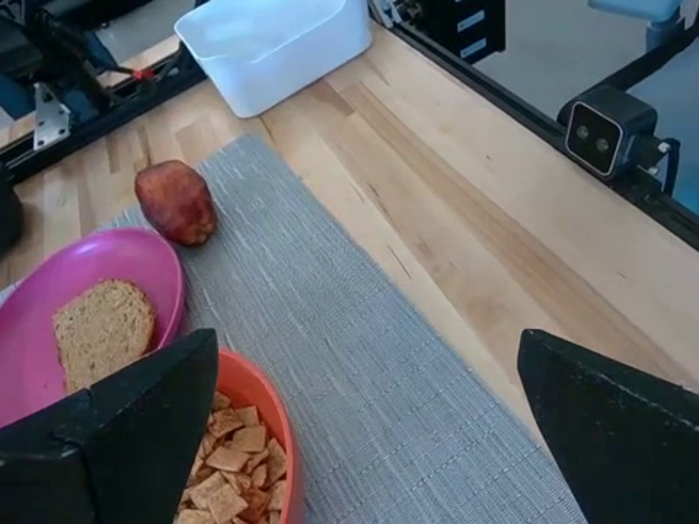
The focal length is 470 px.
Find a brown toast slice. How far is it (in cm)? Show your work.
Pixel: (105, 322)
Endpoints: (59, 353), (150, 304)
Size in the image = sqrt((150 - 59)**2 + (353 - 304)**2) = 103 px
Physical size ~ 8.3 cm
Distance = focal length * physical size / size in the image = 470 * 8.3 / 103 = 37.9 cm
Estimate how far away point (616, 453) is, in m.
0.08
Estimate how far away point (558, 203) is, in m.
0.33
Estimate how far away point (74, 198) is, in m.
0.54
